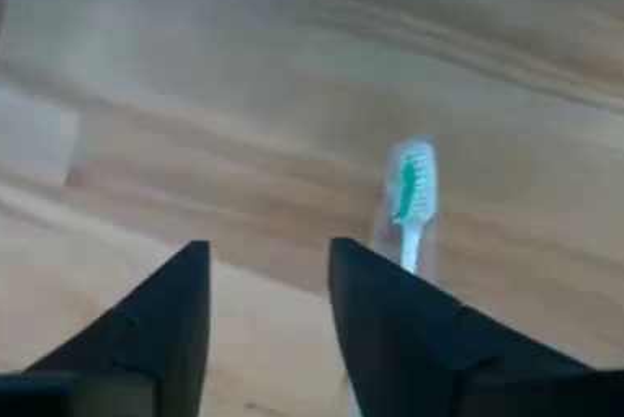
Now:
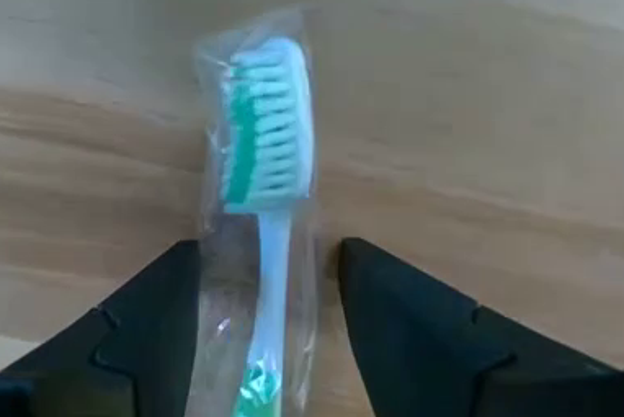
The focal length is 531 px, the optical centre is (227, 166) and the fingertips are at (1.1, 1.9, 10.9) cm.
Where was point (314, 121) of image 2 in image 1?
[437, 183]
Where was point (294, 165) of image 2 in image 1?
[426, 203]
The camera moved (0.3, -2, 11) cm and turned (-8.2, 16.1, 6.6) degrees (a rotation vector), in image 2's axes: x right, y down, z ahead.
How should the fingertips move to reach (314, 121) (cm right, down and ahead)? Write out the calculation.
Match in image 1: (437, 183)
Lens distortion: small
With the camera's turn undone = (437, 183) rotated by (8.2, -16.1, -6.6) degrees = (275, 93)
Disparity in x = 275 - 314 = -39 px
Pixels from centre = 275 - 227 = 48 px
Depth = (focal length × move right - pixels from centre × move ahead) / disparity = (531 × 0.3 - 48 × 11) / (-39) = (159.3 - 528) / (-39) = -368.7 / (-39) = 9.5 cm
Right of the camera = (x - centre x) × depth / focal length = (314 - 227) × 9.5 / 531 = 1.6 cm
Down from the camera = (y - centre y) × depth / focal length = (121 - 166) × 9.5 / 531 = -0.8 cm
Offset = (right, down, depth) - fingertips = (1.6, -0.8, 9.5) - (1.1, 1.9, 10.9) = (0.5, -2.7, -1.4) cm
Between the fingers? no
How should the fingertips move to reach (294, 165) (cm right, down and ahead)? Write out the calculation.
Match in image 1: (426, 203)
Lens distortion: small
With the camera's turn undone = (426, 203) rotated by (8.2, -16.1, -6.6) degrees = (267, 113)
Disparity in y = 113 - 165 = -52 px
Pixels from centre = 113 - 166 = -53 px
Depth = (focal length × move down - pixels from centre × move ahead) / disparity = (531 × (-2) - (-53) × 11) / (-52) = (-1062 - (-583)) / (-52) = -479 / (-52) = 9.2 cm
Right of the camera = (x - centre x) × depth / focal length = (294 - 227) × 9.2 / 531 = 1.2 cm
Down from the camera = (y - centre y) × depth / focal length = (165 - 166) × 9.2 / 531 = 0.0 cm
Offset = (right, down, depth) - fingertips = (1.2, 0.0, 9.2) - (1.1, 1.9, 10.9) = (0.1, -1.9, -1.7) cm
Between the fingers? no
